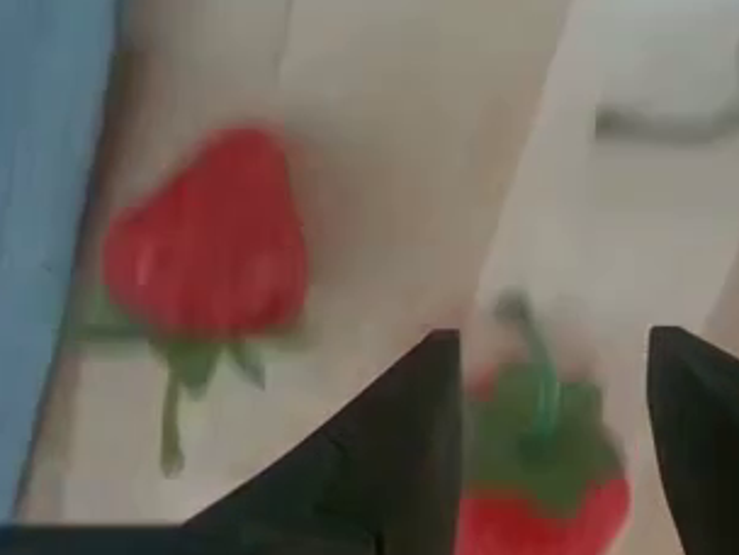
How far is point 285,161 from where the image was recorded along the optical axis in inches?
5.50

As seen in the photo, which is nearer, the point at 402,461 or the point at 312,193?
the point at 402,461

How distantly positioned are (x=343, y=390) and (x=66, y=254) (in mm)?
56

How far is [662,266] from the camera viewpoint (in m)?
0.140

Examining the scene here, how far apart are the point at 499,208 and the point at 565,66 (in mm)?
27

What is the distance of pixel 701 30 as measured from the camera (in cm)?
12.3

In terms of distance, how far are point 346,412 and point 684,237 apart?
0.085 m

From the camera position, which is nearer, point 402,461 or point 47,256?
point 402,461

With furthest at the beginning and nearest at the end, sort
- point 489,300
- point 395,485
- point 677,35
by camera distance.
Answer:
1. point 489,300
2. point 677,35
3. point 395,485

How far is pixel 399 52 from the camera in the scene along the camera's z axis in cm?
13.1

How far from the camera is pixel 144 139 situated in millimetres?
142

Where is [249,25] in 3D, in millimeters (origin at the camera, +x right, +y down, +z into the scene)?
(-20, -42, 132)

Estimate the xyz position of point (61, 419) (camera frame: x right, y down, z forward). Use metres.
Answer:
(-0.059, 0.027, 0.165)

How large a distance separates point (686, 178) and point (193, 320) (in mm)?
86

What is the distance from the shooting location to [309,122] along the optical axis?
5.40 inches

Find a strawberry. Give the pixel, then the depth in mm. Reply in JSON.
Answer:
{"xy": [536, 473], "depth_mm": 136}

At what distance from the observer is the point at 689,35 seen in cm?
12.4

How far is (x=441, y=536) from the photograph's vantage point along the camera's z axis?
0.084 metres
